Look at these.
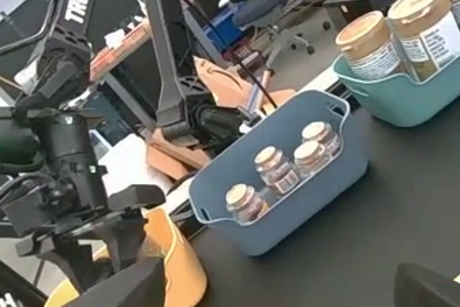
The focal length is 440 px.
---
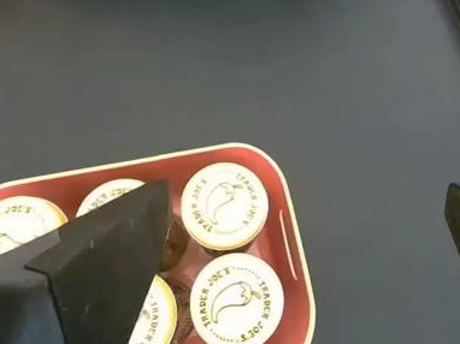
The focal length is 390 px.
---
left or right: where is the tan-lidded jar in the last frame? left
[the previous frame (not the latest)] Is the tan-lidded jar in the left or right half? right
